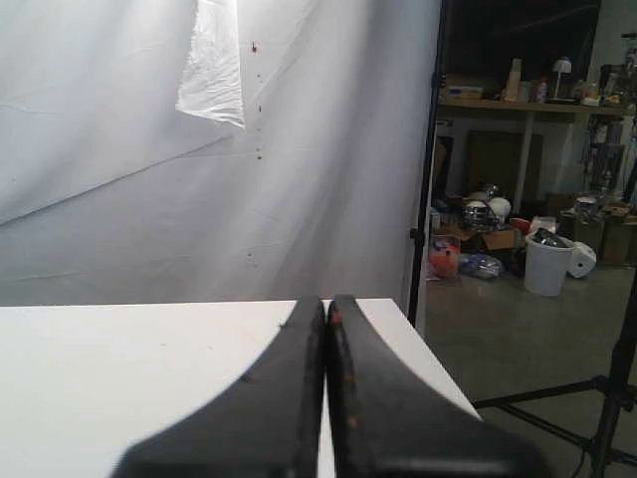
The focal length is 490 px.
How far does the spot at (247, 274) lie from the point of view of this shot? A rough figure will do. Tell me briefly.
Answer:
Close to 124 centimetres.
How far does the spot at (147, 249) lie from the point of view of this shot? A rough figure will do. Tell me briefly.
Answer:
Close to 117 centimetres.
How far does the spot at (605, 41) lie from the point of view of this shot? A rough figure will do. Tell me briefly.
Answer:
Close to 321 centimetres.
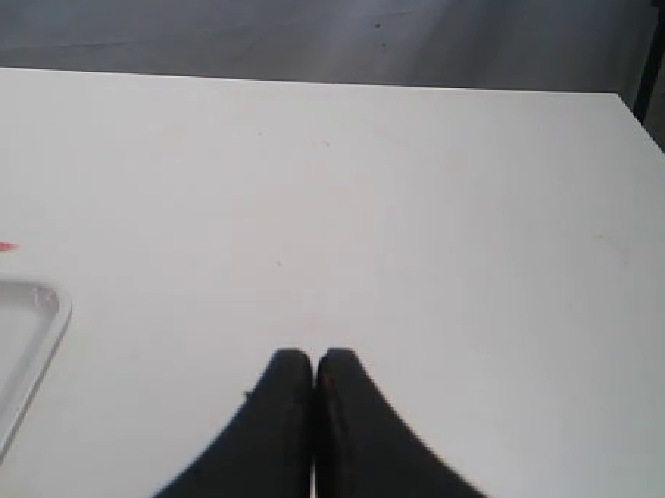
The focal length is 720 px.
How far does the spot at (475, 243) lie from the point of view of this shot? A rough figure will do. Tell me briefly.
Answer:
Close to 48 centimetres.
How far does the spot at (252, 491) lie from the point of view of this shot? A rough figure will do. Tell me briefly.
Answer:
Close to 7 centimetres.
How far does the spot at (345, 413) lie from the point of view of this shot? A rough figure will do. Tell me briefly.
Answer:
Close to 9 centimetres.
